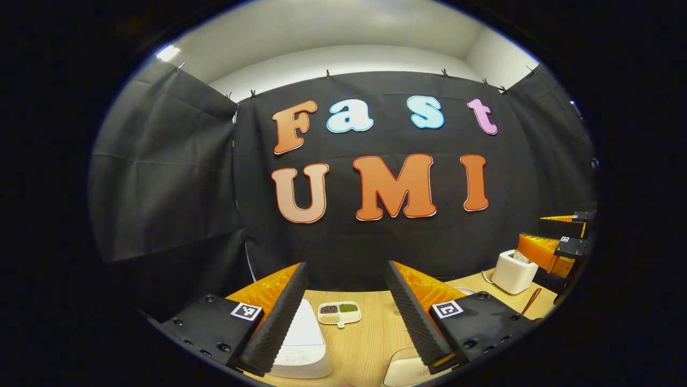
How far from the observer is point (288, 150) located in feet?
2.86

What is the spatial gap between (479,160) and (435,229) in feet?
1.49

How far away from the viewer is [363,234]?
0.75 m

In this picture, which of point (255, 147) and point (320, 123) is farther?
point (255, 147)

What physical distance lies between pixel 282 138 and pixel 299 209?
18.58 inches

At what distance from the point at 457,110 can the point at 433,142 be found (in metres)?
0.31

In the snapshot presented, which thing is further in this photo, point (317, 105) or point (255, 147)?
point (255, 147)

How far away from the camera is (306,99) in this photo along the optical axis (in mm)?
871

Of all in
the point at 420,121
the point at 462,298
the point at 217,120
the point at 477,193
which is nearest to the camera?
the point at 462,298

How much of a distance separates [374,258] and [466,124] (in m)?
0.91

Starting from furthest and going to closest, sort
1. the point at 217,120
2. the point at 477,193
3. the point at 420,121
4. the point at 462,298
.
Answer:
the point at 217,120, the point at 420,121, the point at 477,193, the point at 462,298

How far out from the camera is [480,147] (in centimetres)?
63.6

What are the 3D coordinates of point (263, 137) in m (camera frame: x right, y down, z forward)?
(-0.507, -0.413, 0.931)

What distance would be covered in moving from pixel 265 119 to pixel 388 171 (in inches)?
33.75

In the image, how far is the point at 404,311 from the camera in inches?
3.34

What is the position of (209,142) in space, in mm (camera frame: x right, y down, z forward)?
(-814, -368, 744)

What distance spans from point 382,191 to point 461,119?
63.4 cm

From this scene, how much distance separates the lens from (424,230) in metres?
0.69

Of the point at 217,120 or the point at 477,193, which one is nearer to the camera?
the point at 477,193

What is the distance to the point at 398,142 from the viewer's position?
2.396 ft

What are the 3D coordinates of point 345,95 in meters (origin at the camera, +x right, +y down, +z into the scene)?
(0.010, -0.642, 0.811)

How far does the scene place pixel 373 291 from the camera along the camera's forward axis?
0.73 meters

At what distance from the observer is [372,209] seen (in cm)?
73.7
